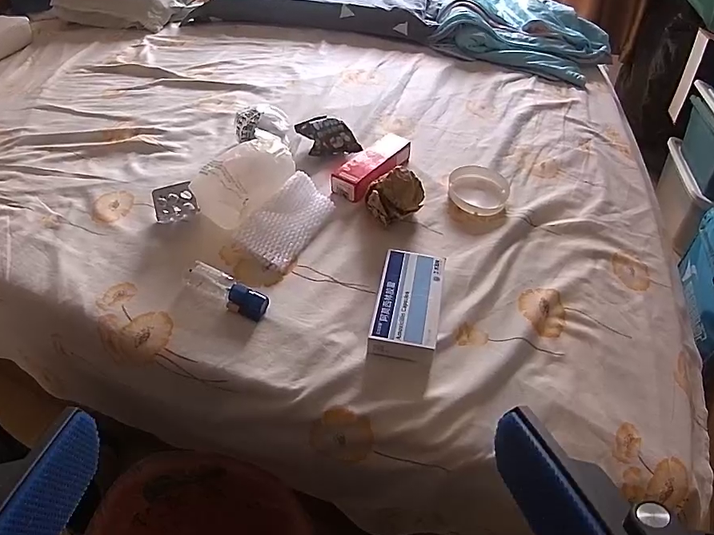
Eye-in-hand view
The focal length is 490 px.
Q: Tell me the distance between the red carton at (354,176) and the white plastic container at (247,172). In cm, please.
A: Roughly 14.2 cm
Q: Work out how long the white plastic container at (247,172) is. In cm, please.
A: Roughly 13.5 cm
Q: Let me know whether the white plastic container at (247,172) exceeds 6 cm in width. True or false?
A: True
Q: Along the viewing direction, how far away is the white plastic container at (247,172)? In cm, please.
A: Roughly 59.4 cm
